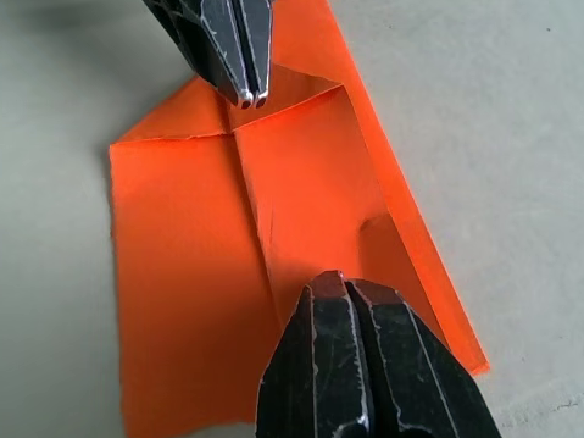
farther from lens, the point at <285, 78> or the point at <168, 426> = point at <285, 78>
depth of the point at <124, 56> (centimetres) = 14.0
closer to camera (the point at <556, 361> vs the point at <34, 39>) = point at <556, 361>
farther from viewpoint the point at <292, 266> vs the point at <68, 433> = point at <292, 266>
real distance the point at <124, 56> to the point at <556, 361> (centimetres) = 13.6
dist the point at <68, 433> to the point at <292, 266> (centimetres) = 5.5
